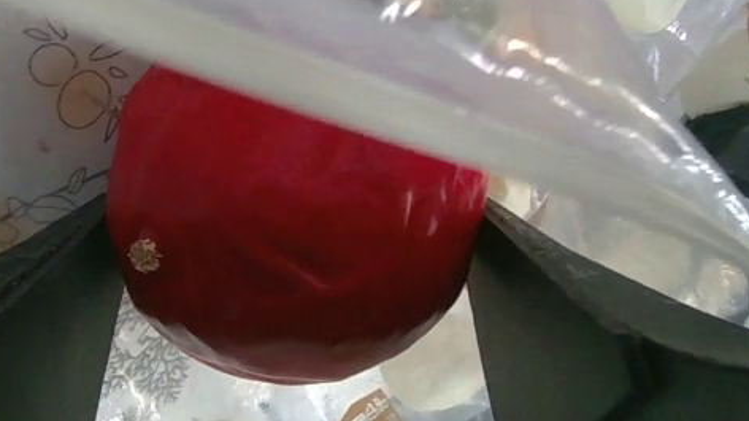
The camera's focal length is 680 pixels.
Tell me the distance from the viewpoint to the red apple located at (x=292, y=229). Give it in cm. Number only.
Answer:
10.7
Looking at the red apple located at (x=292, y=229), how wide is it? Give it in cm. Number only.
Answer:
6.3
